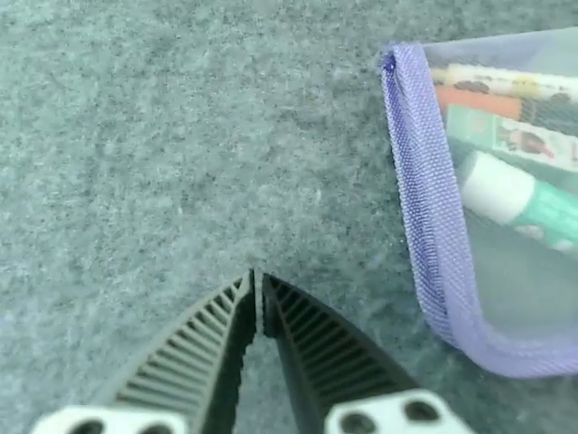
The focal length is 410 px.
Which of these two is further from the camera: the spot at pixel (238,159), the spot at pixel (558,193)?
the spot at pixel (238,159)
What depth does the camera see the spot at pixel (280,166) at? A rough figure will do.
16 cm
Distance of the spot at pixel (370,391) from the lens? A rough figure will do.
8 cm
